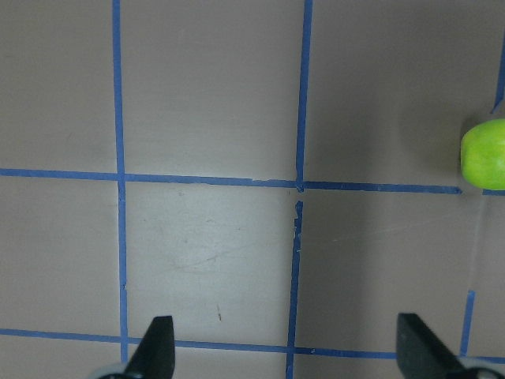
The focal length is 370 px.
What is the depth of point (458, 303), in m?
0.498
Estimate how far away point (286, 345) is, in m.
0.520
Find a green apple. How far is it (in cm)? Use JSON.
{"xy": [483, 145], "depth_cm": 40.9}
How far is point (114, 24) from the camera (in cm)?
46.1
